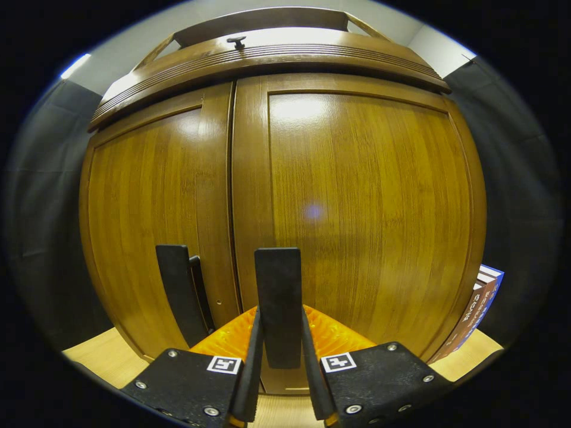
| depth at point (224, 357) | 6.4 cm |
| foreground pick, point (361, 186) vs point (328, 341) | Point (328, 341) |
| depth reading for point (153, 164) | 17.3 cm |
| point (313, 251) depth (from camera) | 16.3 cm |
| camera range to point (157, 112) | 17.1 cm |
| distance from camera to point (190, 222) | 17.1 cm |
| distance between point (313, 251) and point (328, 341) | 9.1 cm |
